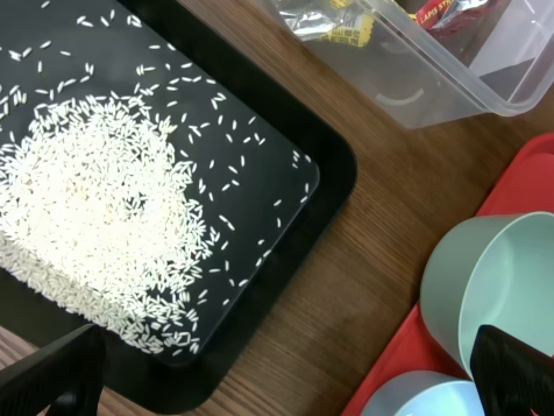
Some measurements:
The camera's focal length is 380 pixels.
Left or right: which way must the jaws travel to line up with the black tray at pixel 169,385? Left, I think.
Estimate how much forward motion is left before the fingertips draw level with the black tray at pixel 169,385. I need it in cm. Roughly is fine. 8 cm in the pointing direction.
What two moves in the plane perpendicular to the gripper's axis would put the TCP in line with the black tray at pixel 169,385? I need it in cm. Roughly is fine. It's 7 cm to the left and 12 cm down.
